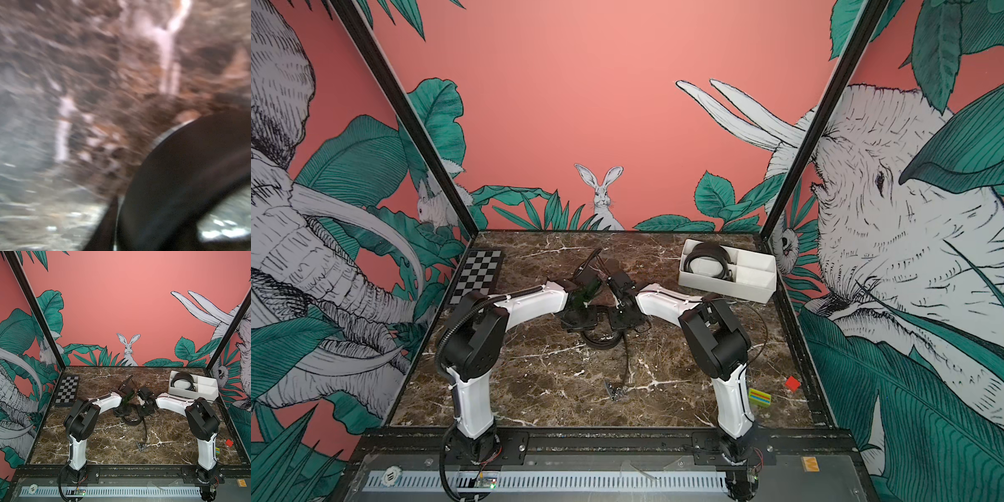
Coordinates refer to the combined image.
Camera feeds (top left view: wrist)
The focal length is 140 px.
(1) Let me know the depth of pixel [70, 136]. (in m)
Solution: About 0.077 m from the camera.
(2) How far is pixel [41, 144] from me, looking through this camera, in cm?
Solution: Roughly 8.0 cm from the viewpoint.
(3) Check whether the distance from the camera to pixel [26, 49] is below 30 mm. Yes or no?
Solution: No
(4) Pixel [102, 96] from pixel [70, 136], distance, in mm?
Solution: I'd say 26 mm.
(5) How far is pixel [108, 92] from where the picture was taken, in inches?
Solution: Pixel [108, 92] sits about 2.6 in away.
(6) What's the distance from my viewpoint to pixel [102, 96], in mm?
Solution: Pixel [102, 96] sits about 68 mm away.
